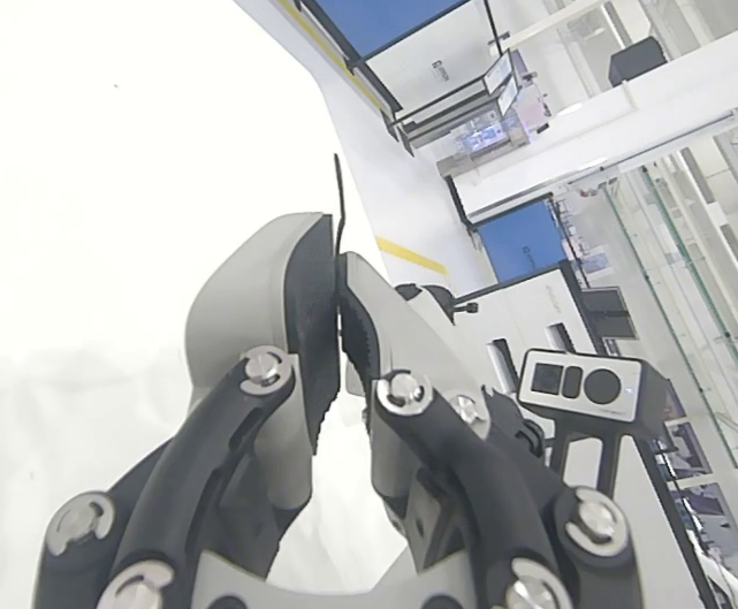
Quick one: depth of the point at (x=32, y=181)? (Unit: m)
0.220
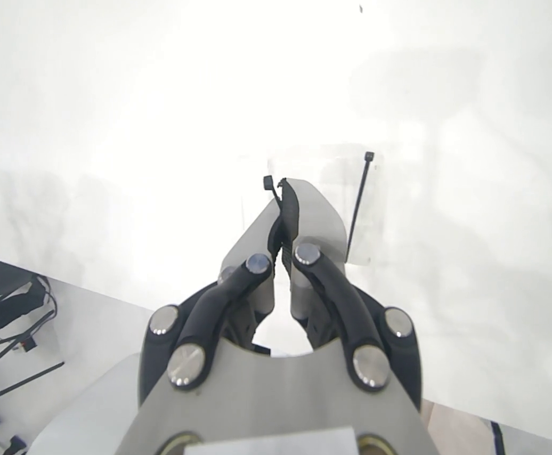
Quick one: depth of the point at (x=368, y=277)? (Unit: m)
0.195
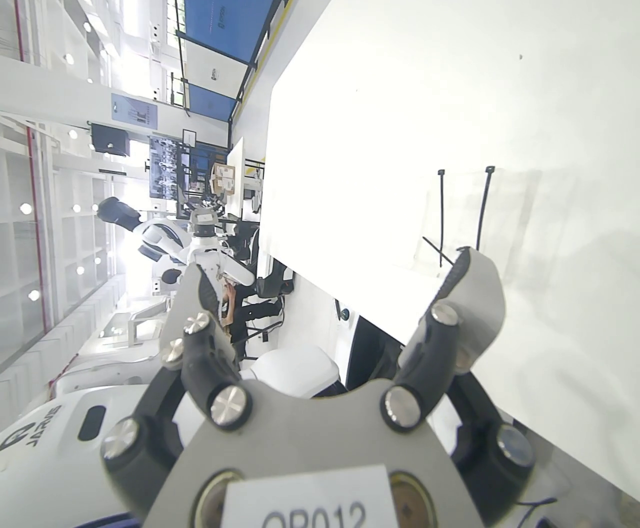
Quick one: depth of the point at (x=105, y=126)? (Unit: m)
3.769
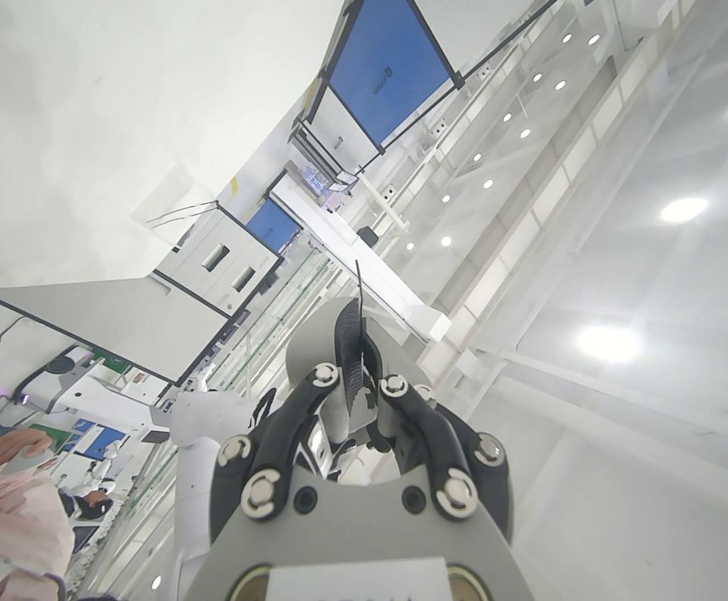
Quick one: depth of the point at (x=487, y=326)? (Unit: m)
3.293
